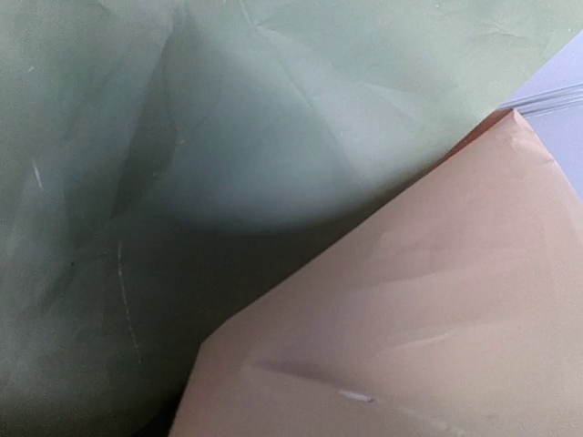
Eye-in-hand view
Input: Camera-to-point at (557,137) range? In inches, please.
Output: 18.1 inches
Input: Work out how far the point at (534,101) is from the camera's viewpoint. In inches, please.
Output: 19.5 inches
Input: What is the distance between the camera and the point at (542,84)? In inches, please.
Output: 17.9 inches
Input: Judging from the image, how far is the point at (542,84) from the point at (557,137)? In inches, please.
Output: 4.5 inches
